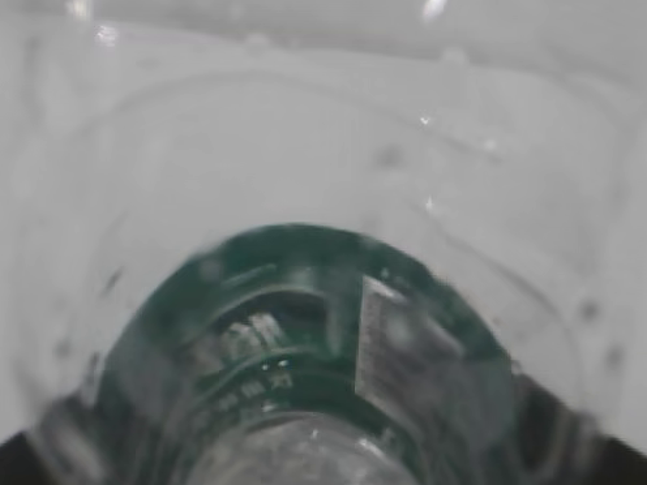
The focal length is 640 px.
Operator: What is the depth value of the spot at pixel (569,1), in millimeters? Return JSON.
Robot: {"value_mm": 312}
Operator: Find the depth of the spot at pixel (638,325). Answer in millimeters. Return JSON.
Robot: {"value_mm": 197}
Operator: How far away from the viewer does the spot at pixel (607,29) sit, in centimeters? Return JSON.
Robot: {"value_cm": 31.6}
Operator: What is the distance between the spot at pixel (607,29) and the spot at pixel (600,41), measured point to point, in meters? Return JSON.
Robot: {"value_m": 0.006}
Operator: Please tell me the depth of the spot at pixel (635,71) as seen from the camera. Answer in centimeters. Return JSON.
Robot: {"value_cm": 32.3}
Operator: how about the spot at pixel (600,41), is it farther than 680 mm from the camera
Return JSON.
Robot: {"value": false}
